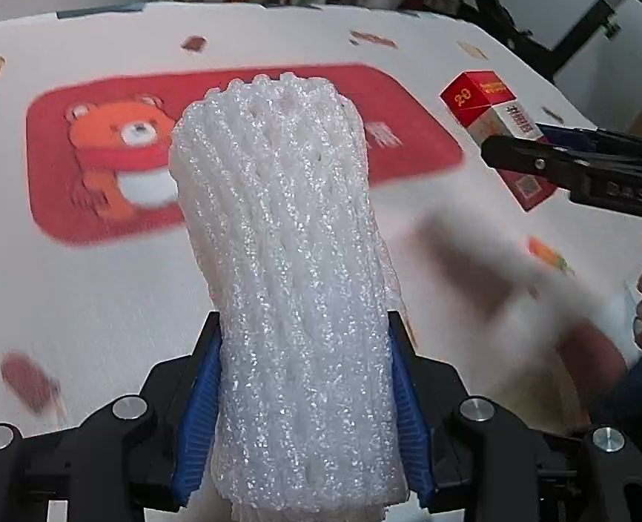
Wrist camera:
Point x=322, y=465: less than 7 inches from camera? Yes.
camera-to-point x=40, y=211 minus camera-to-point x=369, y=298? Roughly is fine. 6 inches.
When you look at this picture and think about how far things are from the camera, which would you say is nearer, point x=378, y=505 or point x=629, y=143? Point x=378, y=505.
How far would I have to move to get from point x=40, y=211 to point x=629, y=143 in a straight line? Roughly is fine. 15 inches.
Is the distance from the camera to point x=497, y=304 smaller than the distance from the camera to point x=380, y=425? No.
